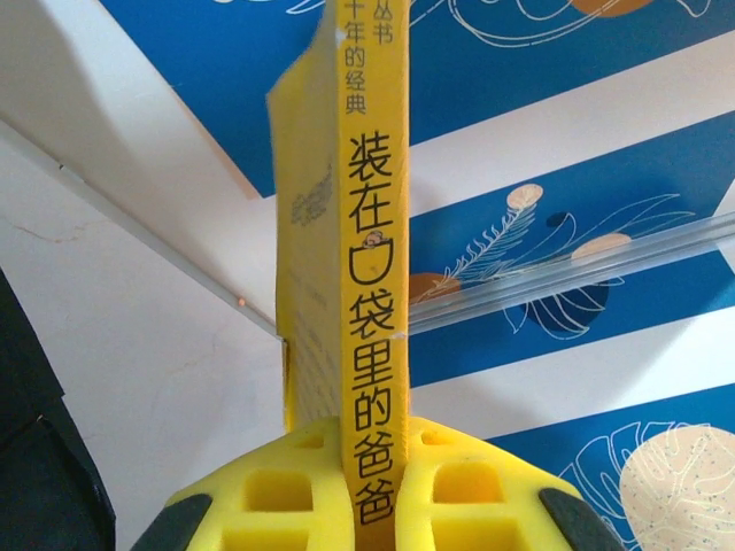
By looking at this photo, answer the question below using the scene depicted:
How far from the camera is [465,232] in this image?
0.67 m

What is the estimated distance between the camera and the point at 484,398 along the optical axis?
29.71 inches

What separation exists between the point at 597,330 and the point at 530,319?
10.9 cm

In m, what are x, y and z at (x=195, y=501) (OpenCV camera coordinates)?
(-0.024, 0.031, 0.062)

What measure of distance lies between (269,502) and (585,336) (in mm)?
779

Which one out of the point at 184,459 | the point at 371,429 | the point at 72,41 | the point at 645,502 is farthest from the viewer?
the point at 645,502

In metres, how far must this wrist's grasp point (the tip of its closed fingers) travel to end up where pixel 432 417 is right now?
0.71

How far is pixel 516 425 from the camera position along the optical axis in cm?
72.2

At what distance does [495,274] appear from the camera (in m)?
0.79

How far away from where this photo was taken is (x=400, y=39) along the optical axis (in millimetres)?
63

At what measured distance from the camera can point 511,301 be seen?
2.643 ft

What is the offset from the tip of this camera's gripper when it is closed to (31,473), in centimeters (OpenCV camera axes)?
(-18.9, 7.6, 15.5)

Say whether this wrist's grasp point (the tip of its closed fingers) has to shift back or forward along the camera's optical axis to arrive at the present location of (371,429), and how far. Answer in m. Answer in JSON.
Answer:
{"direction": "back", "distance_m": 0.022}

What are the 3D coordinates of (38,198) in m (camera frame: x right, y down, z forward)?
(-0.281, -0.065, 0.380)

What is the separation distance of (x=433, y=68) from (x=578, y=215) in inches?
14.56

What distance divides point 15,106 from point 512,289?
0.72 meters

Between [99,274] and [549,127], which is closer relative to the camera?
[99,274]

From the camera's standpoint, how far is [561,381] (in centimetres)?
73.1

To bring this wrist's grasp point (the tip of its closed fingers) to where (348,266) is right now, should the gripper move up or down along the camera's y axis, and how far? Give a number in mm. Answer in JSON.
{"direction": "up", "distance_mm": 36}

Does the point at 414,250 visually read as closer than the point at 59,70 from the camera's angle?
No

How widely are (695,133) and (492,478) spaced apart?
26.07 inches

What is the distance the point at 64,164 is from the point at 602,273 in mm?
794

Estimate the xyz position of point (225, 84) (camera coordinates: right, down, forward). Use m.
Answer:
(-0.128, -0.171, 0.402)

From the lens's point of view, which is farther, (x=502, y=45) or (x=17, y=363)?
(x=502, y=45)

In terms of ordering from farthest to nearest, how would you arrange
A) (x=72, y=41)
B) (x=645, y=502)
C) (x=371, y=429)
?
(x=645, y=502) > (x=72, y=41) > (x=371, y=429)

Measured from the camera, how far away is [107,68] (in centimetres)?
37.0

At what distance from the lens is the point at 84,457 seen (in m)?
0.27
